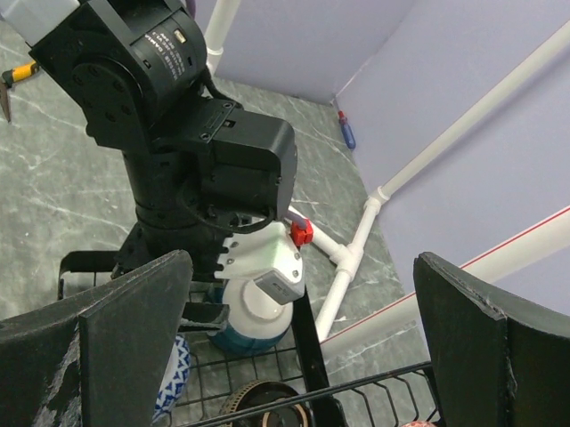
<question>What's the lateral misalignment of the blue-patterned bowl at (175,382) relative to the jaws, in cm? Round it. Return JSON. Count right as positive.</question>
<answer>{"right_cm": -14}</answer>
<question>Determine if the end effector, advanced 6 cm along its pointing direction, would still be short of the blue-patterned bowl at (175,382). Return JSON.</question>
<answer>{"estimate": false}</answer>
